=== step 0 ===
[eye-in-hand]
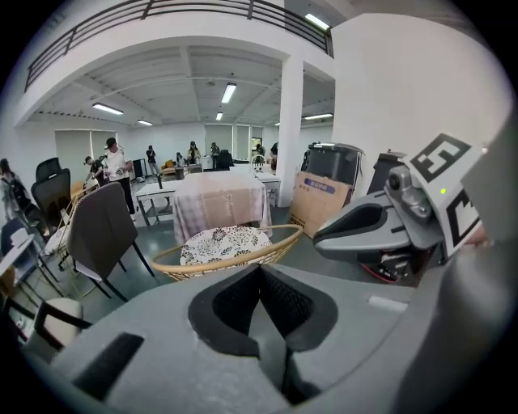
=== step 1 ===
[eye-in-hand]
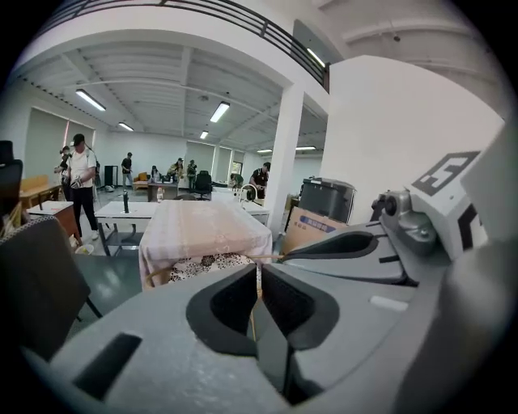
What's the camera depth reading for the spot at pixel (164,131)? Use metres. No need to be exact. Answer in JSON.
{"result_m": 3.8}
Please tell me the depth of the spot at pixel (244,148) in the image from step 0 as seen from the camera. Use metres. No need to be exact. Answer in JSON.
{"result_m": 5.7}
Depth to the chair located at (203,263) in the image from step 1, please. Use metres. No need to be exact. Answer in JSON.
{"result_m": 0.6}
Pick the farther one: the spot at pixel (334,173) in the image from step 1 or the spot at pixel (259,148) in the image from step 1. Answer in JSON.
{"result": "spot at pixel (259,148) in the image from step 1"}
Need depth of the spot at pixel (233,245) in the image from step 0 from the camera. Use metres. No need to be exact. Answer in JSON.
{"result_m": 0.6}
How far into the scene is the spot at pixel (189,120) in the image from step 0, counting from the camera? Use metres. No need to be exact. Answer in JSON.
{"result_m": 4.4}
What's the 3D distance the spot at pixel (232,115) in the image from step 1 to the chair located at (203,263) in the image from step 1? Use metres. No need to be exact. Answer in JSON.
{"result_m": 3.8}
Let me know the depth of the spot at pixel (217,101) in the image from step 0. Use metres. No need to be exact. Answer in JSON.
{"result_m": 3.2}
